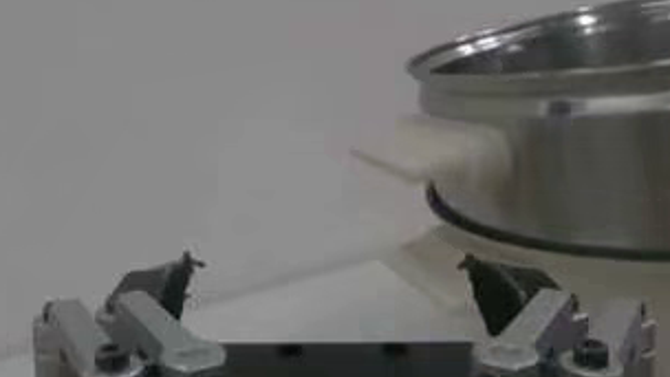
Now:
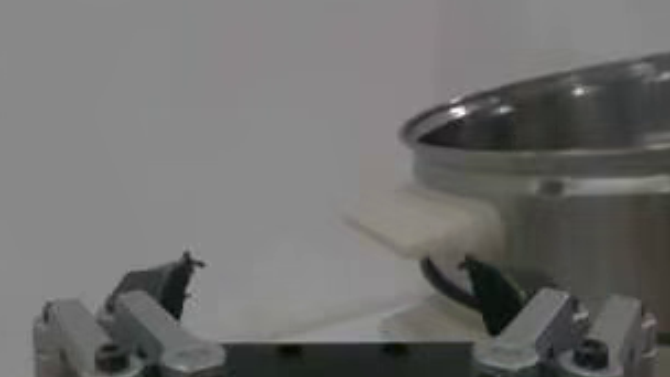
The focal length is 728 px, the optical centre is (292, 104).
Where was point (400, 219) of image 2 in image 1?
[405, 145]
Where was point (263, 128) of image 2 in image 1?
[268, 75]
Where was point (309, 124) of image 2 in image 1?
[314, 71]
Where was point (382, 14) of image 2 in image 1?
out of view
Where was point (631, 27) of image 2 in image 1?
out of view
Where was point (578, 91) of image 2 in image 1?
[585, 29]
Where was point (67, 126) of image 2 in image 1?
[72, 73]
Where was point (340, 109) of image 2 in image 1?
[345, 56]
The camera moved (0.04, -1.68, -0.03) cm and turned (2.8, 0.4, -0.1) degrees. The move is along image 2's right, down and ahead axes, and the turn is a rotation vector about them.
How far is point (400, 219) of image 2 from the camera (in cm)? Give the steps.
Match in image 1: (405, 145)
Lens distortion: small
Without the rotation = (405, 145) rotated by (-2.8, -0.4, 0.1) degrees = (400, 181)
Shift in y = 181 − 219 = -38 px
Pixels from centre = 181 − 104 = 77 px
Depth = (focal length × move down − pixels from centre × move ahead) / shift = (728 × (-1.68) − 77 × (-0.03)) / (-38) = (-1223.04 − (-2.31)) / (-38) = -1220.73 / (-38) = 32.1 cm
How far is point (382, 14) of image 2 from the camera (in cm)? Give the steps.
Match in image 1: out of view, so can't triangulate
Depth ≈ 70.1 cm
